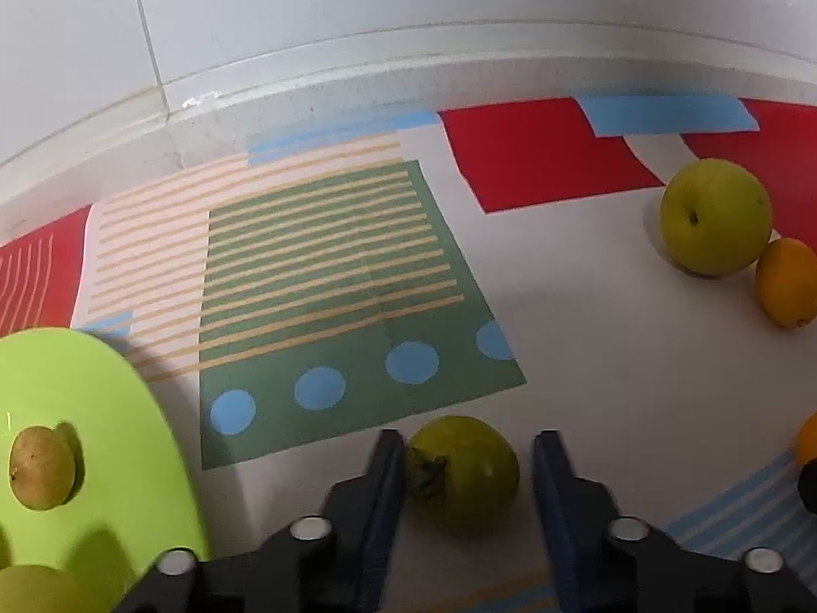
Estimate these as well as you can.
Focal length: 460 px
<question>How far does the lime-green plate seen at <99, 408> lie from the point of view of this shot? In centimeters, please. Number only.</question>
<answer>11.4</answer>
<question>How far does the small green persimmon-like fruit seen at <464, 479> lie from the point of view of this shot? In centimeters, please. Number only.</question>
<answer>10.4</answer>
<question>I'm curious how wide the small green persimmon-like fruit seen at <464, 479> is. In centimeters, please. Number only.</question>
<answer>2.7</answer>
